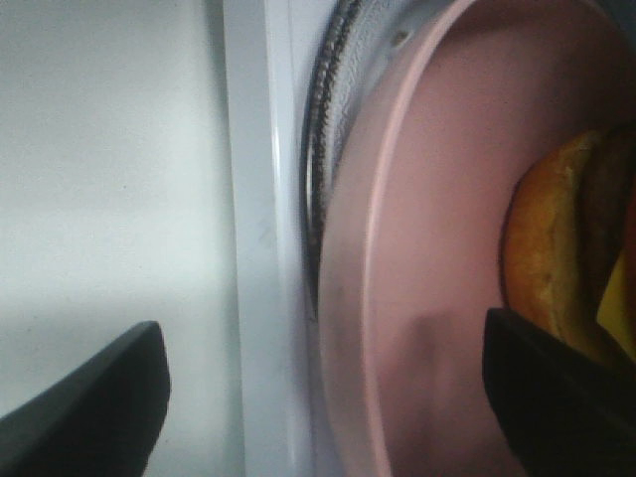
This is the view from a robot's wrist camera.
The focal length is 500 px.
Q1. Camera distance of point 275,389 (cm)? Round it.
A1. 14 cm.

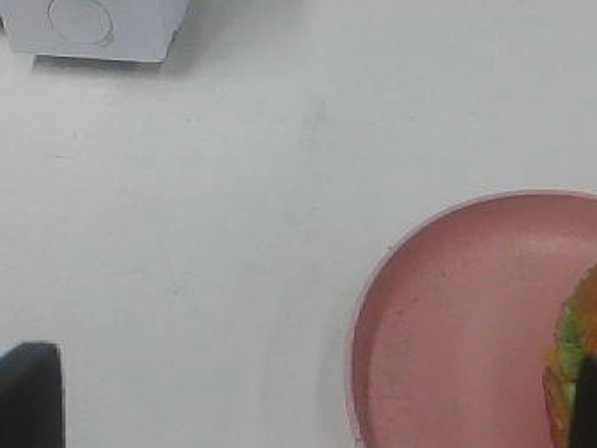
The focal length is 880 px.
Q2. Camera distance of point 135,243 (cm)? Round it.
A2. 45 cm.

